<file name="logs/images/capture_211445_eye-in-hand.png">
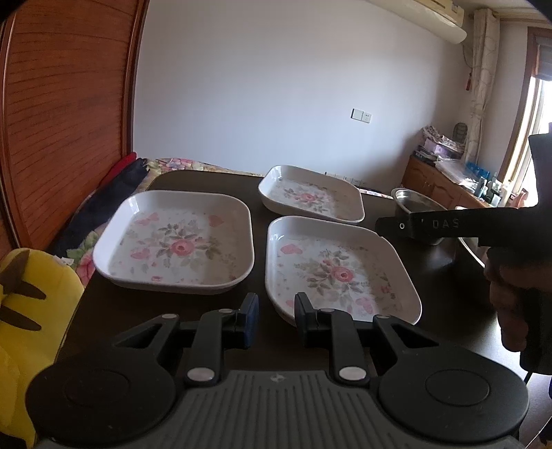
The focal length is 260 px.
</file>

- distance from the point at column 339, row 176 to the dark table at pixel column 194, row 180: 1841 mm
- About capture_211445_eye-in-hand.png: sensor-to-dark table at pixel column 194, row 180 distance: 355 mm
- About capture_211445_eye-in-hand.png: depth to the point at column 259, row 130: 1806 mm
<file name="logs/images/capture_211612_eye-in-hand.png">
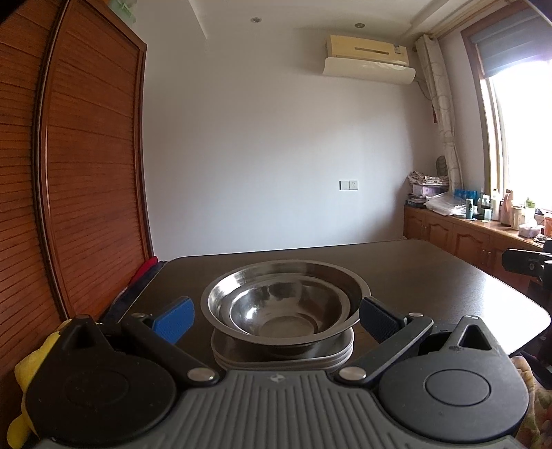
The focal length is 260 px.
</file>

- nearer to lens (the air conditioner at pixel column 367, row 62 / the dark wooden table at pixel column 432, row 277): the dark wooden table
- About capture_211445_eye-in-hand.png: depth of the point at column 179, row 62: 1446 mm
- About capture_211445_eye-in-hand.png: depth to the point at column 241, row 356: 157 mm
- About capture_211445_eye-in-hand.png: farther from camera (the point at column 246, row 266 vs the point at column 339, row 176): the point at column 339, row 176
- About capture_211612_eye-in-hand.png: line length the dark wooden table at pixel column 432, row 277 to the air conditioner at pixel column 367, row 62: 2024 mm
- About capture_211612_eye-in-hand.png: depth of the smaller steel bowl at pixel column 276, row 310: 255 mm
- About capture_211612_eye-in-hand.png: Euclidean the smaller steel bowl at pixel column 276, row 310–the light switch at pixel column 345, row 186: 2005 mm
